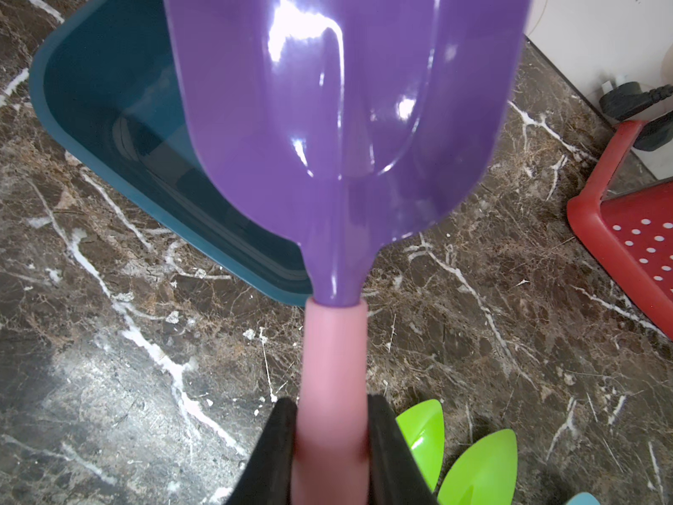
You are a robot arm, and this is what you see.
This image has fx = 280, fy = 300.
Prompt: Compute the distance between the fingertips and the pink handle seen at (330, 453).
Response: It's 0.9 inches.

